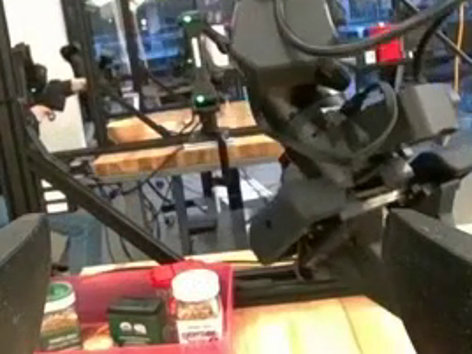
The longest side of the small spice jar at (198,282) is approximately 68mm.
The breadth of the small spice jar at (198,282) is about 40mm.
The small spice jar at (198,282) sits 563mm from the camera.
